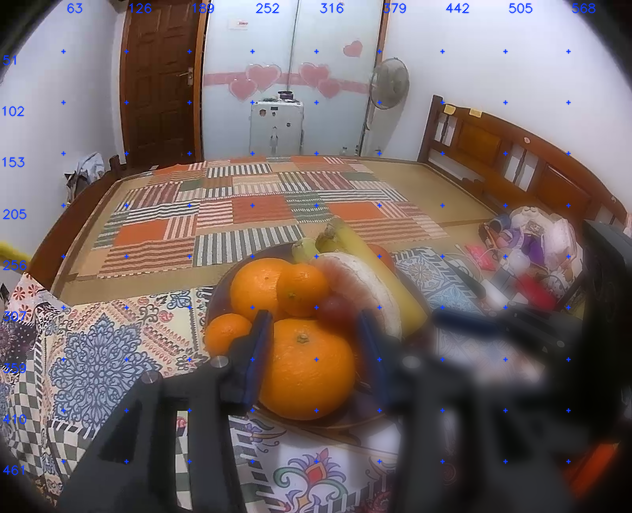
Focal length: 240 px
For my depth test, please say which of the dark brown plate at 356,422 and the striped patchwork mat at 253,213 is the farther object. The striped patchwork mat.
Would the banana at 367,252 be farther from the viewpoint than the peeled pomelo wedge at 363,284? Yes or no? Yes.
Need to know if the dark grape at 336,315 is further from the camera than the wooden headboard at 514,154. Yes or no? No.
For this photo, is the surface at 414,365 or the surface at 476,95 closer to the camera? The surface at 414,365.
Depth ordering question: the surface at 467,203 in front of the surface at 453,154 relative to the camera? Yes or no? Yes.
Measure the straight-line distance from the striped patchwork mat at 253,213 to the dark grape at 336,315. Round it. 63 centimetres.
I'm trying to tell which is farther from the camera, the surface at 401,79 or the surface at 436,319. The surface at 401,79.
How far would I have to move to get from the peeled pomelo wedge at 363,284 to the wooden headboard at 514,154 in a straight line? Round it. 138 centimetres.
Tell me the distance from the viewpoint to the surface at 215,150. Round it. 175 centimetres.
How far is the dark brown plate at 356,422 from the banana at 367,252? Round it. 12 centimetres.
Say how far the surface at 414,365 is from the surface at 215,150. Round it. 209 centimetres.
